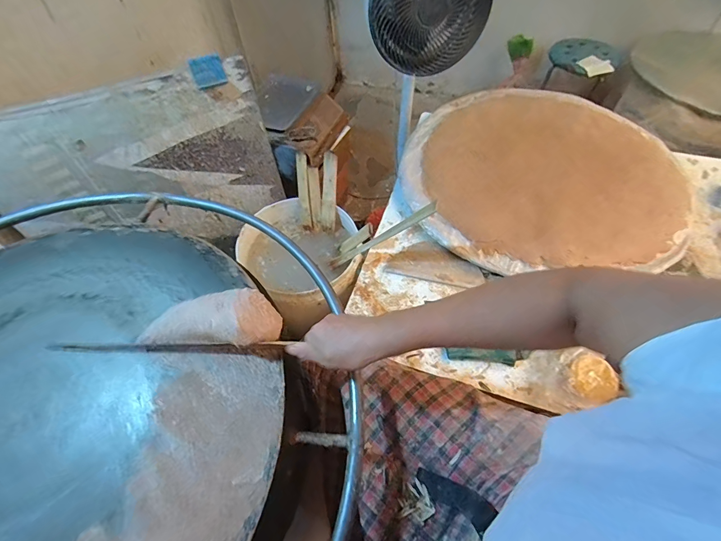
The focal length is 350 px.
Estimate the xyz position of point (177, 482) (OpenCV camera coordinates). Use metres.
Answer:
(-0.210, 0.243, 0.398)

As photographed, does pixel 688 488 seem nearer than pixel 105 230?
Yes

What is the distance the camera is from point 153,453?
1.361ft

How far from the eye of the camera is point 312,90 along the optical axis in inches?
52.78

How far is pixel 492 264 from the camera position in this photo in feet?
2.401

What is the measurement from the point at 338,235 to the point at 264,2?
1282 mm

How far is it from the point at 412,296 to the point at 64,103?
0.796 m

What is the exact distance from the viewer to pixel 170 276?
0.548m

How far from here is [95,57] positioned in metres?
0.917

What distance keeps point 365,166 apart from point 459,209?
1.196 metres

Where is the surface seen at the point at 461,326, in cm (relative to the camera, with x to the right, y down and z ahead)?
(11.0, 6.1, 38.0)

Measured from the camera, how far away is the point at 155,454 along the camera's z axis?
41.4 cm

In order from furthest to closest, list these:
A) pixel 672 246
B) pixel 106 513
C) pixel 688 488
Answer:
pixel 672 246
pixel 106 513
pixel 688 488

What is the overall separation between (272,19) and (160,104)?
1.124 m

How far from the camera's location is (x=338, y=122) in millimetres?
1384

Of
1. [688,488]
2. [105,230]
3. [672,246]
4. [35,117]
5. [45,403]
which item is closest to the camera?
[688,488]

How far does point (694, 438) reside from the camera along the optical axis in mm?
191

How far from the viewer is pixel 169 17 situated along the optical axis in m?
1.074

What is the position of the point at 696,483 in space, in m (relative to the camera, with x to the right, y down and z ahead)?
(0.179, 0.113, 0.184)

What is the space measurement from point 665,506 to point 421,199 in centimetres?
70.7

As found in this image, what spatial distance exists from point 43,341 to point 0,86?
657 mm

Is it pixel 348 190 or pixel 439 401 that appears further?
pixel 348 190

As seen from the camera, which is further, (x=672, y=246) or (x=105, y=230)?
(x=672, y=246)
